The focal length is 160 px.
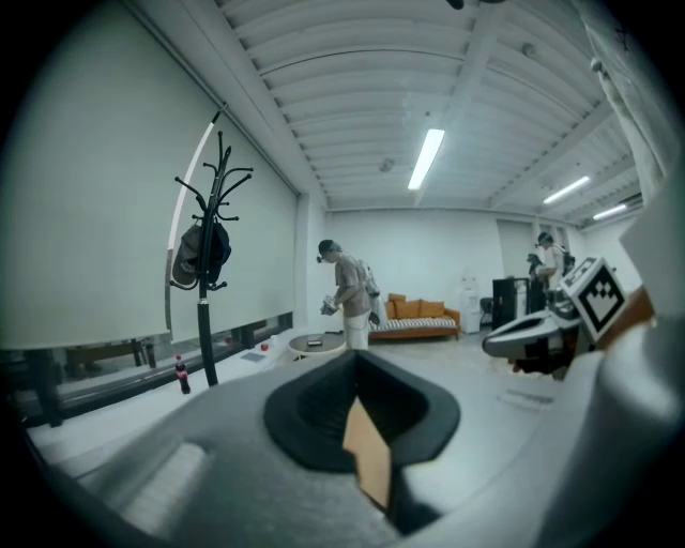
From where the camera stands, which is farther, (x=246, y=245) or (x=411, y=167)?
(x=411, y=167)

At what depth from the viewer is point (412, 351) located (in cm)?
216.3

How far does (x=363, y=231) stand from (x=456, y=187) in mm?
2098

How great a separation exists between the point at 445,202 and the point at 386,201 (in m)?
1.30

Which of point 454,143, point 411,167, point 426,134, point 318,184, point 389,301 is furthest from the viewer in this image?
point 389,301

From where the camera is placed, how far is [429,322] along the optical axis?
2.47m

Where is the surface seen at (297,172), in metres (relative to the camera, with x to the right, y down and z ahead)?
(-0.759, -1.369, 1.981)

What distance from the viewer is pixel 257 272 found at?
5.046 ft

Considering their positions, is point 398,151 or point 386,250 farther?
point 386,250

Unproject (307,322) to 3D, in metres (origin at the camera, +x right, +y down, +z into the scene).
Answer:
(-0.646, 0.785, 2.273)

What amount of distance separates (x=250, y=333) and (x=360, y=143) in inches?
103.76

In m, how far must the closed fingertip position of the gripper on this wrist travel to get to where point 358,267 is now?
1.56

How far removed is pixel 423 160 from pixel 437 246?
1.96 meters

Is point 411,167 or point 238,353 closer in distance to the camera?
point 238,353

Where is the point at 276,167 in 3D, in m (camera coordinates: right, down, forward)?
(-0.977, -1.352, 1.780)

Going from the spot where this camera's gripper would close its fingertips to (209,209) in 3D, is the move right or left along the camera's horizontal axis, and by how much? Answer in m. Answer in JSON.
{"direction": "left", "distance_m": 0.641}

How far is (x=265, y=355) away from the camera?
1.31 metres

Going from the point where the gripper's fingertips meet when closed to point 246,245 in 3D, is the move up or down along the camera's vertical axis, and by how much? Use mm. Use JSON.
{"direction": "up", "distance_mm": 293}

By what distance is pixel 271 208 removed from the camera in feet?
5.84

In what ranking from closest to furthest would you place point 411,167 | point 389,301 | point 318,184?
point 411,167 → point 318,184 → point 389,301

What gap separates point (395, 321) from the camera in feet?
8.82

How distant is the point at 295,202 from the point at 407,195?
219.8 centimetres

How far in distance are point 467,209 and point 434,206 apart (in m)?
0.92

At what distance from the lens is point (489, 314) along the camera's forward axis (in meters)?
2.79

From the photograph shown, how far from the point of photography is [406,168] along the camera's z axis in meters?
2.24

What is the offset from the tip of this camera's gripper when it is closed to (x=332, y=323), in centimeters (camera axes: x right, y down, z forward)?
(-39.3, 105.4, 307.3)

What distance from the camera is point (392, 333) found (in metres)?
2.50
